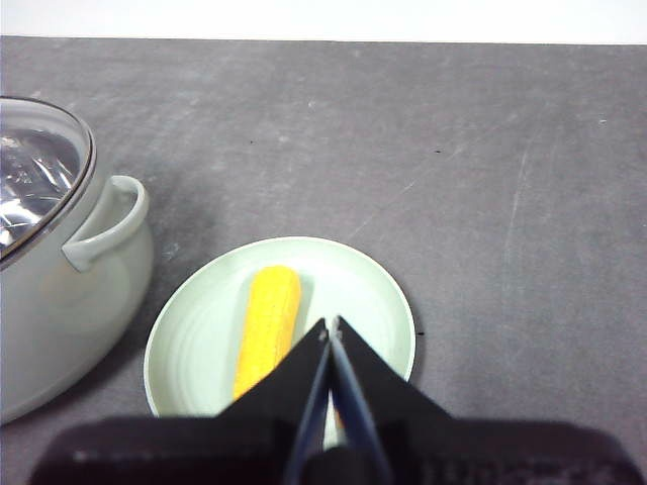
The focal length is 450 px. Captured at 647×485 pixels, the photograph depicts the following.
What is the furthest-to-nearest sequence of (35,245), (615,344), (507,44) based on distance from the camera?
(507,44) > (615,344) > (35,245)

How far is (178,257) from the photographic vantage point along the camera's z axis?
445 millimetres

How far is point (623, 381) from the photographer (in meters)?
0.329

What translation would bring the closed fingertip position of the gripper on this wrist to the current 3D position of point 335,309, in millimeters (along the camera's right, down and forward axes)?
(3, 32, 250)

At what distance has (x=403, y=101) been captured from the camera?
2.007 feet

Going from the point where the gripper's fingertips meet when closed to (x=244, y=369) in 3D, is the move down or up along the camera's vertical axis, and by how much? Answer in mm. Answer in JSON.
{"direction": "down", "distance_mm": 62}

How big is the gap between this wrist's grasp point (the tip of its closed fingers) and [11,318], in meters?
0.235

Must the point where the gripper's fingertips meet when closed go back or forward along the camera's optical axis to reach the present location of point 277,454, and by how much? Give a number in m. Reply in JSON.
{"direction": "back", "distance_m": 0.074}

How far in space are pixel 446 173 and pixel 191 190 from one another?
0.936 ft

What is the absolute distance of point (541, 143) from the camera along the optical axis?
1.728ft

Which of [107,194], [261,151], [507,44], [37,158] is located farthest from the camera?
[507,44]

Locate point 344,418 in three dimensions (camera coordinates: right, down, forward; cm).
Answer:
(0.3, 4.0, 10.3)

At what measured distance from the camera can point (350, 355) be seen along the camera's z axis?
0.105 m

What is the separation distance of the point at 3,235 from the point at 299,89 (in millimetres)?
405

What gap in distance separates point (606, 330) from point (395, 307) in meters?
0.164

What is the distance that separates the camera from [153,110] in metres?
0.640

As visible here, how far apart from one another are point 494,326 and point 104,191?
312 millimetres

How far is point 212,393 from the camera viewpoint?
33.8 cm

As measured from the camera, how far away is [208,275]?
39.6 centimetres

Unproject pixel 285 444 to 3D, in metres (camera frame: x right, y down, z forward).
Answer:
(-0.007, 0.029, 0.066)

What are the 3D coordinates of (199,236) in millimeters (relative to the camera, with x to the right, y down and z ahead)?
(-134, -4, 462)

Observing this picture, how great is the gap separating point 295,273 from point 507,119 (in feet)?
1.170

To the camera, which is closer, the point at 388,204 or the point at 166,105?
the point at 388,204

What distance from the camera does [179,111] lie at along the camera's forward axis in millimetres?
633

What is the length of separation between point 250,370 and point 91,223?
0.145 m

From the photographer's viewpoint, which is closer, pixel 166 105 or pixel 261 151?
pixel 261 151

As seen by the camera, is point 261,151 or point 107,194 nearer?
point 107,194
